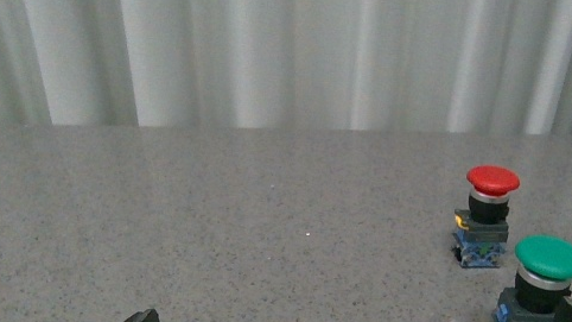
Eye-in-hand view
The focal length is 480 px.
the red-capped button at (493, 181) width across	3.6 centimeters
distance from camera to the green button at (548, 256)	26.2 centimeters
